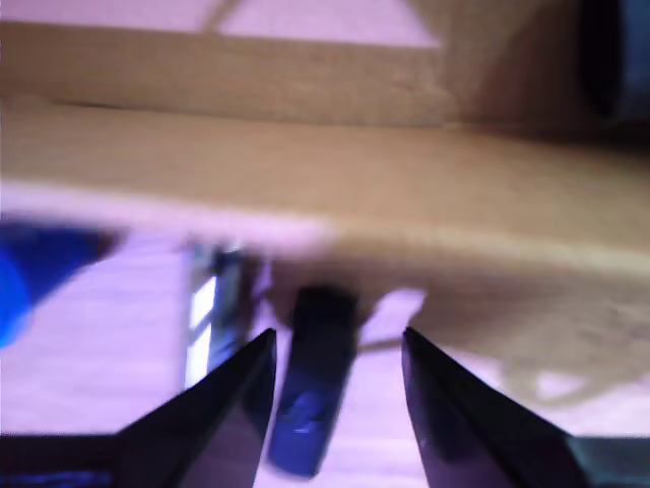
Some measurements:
In the real scene, the surface at x=29, y=428 and the surface at x=223, y=319 are separated by 11.9 cm, point to point.
The depth at the surface at x=324, y=29 is 11.6 cm.
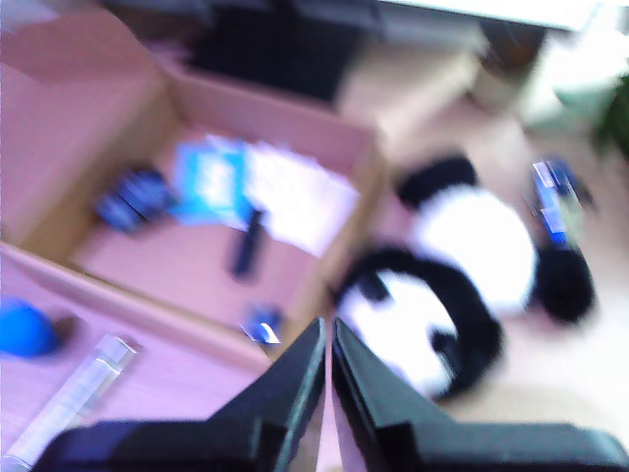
In the real scene, the surface at x=515, y=116 and the surface at x=389, y=433 are separated by 45.4 cm, point to point.
The depth at the surface at x=278, y=217 is 38.6 cm.
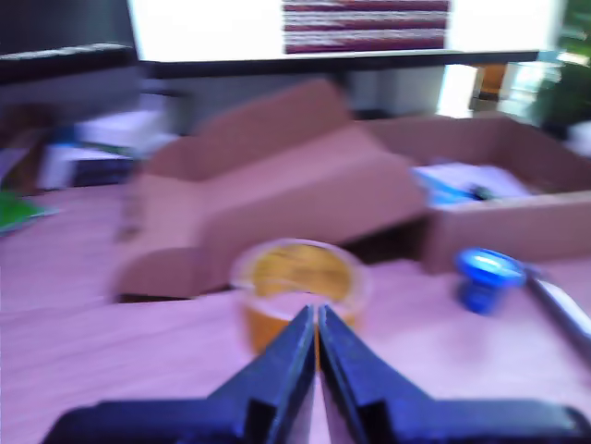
In the real scene, the surface at x=1, y=262 and the surface at x=201, y=155 are separated by 21.5 cm, point to point.
The depth at the surface at x=504, y=23 is 59.9 cm.
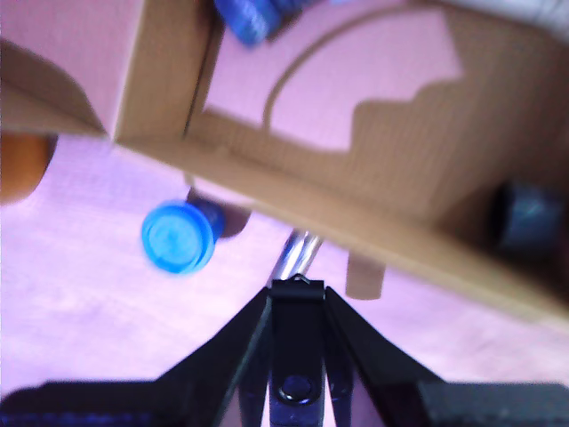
In the real scene, the surface at x=80, y=267 and the surface at x=414, y=61 are separated by 23.0 cm, point to point.
The depth at the surface at x=504, y=308 is 15.3 cm.
